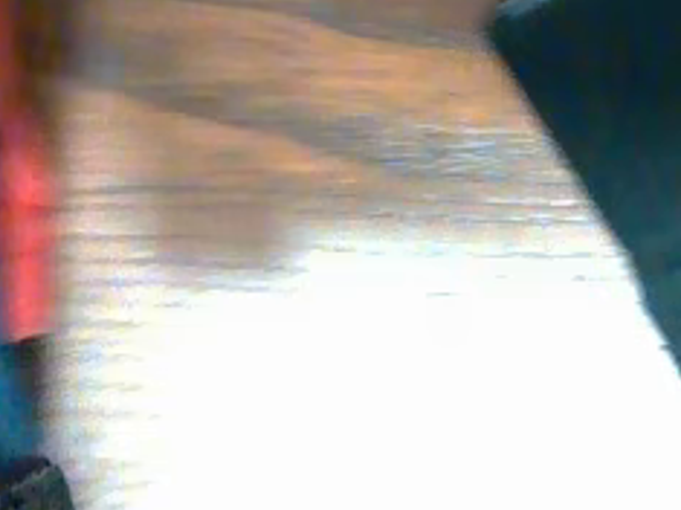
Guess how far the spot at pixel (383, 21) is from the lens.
About 141mm.
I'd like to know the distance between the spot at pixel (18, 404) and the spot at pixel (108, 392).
About 14mm.
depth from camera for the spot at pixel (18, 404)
About 155mm.
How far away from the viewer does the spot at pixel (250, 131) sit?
About 148mm.
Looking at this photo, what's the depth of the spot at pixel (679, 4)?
About 132mm.
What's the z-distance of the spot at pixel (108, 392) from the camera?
About 163mm.
